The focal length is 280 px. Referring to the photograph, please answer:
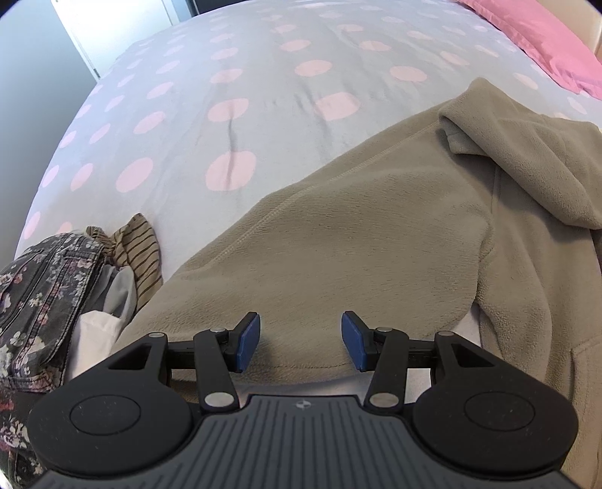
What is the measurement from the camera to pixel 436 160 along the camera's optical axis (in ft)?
0.922

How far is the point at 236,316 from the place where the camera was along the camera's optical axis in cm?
21.5

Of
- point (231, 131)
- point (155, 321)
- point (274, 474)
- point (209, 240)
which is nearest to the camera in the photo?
point (274, 474)

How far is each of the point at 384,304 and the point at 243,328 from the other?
0.443 feet

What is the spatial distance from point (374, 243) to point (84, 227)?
423 mm

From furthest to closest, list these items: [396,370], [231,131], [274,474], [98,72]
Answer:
[98,72], [231,131], [396,370], [274,474]

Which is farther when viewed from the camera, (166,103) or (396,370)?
(166,103)

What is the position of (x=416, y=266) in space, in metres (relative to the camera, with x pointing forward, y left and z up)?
(0.224, -0.094, -0.010)

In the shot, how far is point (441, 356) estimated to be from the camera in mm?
81

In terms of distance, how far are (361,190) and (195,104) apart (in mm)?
375

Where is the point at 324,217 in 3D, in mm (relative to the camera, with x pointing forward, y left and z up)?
(259, -19, 34)

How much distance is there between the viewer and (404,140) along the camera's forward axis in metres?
0.306

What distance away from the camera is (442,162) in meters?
0.279

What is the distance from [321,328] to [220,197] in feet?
0.670

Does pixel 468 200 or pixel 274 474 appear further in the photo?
pixel 468 200

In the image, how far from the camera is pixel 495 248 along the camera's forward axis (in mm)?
218

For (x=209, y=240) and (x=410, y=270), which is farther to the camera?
(x=209, y=240)

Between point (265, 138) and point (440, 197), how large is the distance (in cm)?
24.0

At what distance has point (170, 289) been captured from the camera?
22.6cm

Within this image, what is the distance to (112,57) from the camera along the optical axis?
51.95 inches

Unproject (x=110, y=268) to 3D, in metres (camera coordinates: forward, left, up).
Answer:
(0.264, 0.218, -0.016)

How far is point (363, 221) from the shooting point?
25.2 cm

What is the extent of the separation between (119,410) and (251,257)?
0.211 m
